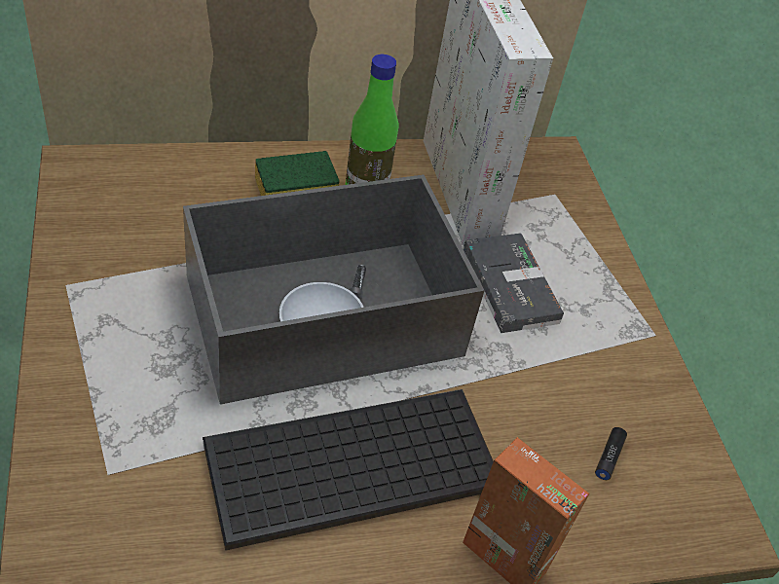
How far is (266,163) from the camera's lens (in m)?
1.277

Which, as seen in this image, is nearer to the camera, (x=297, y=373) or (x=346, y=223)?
(x=297, y=373)

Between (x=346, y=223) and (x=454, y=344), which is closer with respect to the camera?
(x=454, y=344)

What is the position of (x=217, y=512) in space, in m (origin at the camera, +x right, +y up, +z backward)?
(-0.175, -0.225, -0.952)

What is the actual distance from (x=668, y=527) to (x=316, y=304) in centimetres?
48.0

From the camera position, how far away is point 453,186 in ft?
4.208

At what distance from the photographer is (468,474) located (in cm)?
100.4

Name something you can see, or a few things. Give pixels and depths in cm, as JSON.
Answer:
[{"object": "bolt", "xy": [358, 281], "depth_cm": 117.4}, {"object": "sponge", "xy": [294, 172], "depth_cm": 127.1}]

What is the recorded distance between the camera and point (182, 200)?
1.260 metres

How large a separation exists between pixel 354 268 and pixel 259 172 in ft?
0.638

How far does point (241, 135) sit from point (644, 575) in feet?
2.997

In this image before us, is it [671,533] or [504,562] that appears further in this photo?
[671,533]

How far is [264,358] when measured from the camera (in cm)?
100.9

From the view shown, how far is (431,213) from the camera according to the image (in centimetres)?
114.8

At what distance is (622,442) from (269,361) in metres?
0.410

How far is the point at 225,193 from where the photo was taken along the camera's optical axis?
4.197 ft

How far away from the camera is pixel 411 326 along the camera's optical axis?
1.053 meters

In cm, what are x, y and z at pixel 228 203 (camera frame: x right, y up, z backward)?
(-18.8, 10.3, -109.1)
